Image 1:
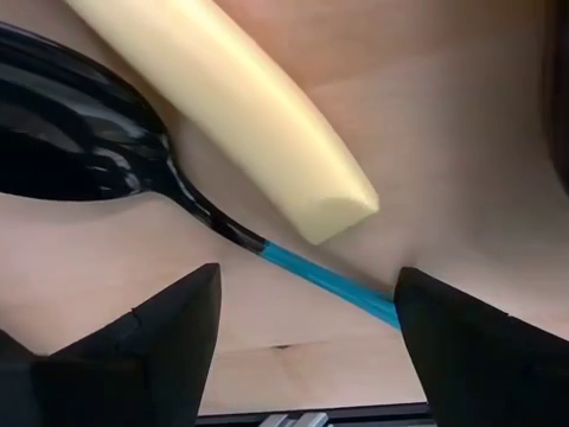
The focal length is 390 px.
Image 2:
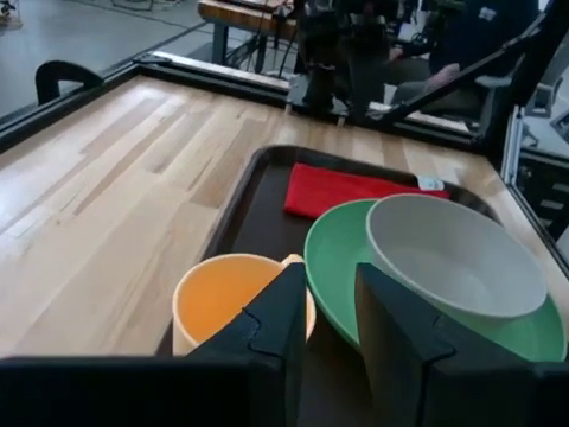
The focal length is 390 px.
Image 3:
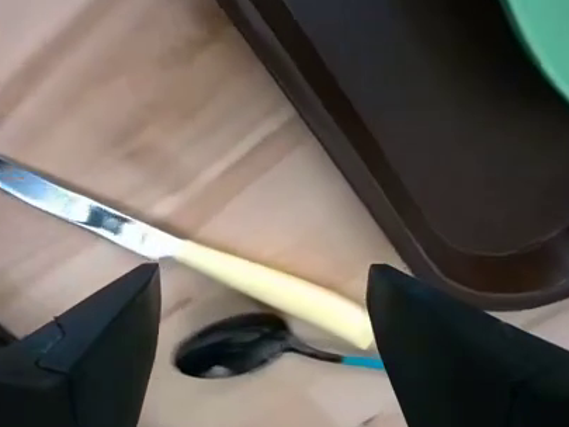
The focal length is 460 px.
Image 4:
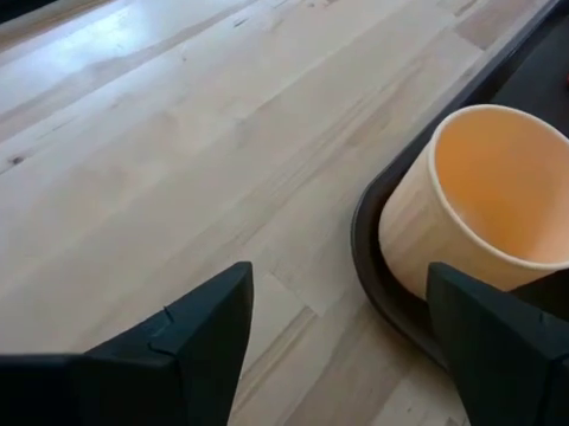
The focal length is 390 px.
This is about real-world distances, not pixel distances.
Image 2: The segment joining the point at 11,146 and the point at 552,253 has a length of 72 cm.
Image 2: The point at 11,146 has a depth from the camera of 49 cm.
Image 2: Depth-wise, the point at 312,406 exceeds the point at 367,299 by 19 cm.
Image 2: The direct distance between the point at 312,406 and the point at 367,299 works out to 22 cm.
